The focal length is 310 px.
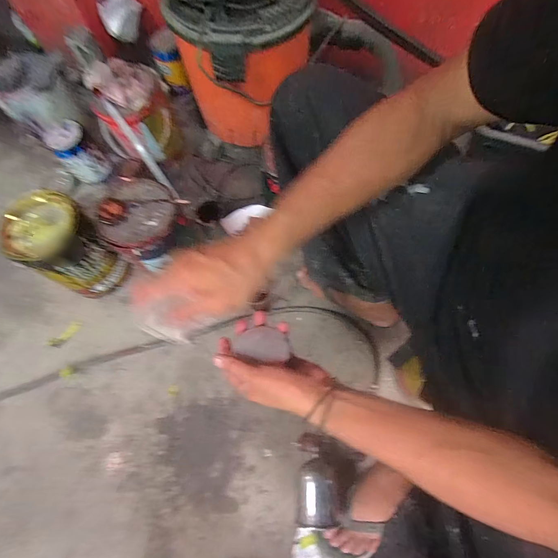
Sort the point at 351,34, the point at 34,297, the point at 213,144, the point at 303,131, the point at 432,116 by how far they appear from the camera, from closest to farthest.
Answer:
the point at 432,116 → the point at 303,131 → the point at 351,34 → the point at 34,297 → the point at 213,144

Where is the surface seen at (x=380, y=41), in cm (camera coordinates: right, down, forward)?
(23.5, -54.2, 74.7)

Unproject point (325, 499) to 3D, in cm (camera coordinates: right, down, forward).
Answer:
(8.1, 38.4, 51.8)

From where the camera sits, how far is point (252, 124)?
83.0cm

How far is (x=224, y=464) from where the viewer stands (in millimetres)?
638

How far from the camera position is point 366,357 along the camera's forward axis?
0.707 meters

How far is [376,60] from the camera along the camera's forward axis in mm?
791

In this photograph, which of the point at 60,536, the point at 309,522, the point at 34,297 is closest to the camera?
the point at 309,522

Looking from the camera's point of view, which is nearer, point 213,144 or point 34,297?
point 34,297

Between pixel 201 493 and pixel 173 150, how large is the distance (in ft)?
2.734

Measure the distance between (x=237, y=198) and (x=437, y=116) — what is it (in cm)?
68.0

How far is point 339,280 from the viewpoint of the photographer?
643 mm

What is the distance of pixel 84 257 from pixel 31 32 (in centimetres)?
93.6

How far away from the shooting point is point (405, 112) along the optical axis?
31.1cm

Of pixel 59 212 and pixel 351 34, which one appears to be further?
pixel 351 34

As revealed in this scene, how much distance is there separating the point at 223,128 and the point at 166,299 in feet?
2.251

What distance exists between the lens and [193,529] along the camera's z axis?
593 millimetres

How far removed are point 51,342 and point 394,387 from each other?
2.670 ft

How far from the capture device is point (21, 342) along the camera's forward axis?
0.787 meters

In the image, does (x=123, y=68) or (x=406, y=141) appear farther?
(x=123, y=68)

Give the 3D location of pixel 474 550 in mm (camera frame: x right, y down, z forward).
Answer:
(177, 245, 262)

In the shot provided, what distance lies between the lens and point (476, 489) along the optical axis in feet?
0.838

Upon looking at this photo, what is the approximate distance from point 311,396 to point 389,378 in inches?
16.17
